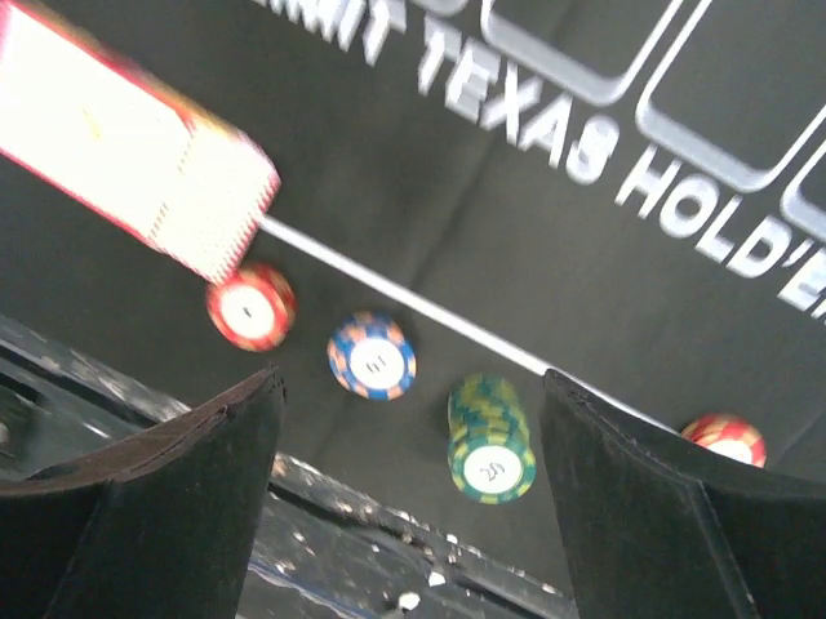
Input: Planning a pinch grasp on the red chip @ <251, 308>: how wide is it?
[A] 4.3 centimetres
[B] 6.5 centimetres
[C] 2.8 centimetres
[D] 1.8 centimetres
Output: A
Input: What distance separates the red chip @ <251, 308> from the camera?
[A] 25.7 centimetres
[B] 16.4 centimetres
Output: A
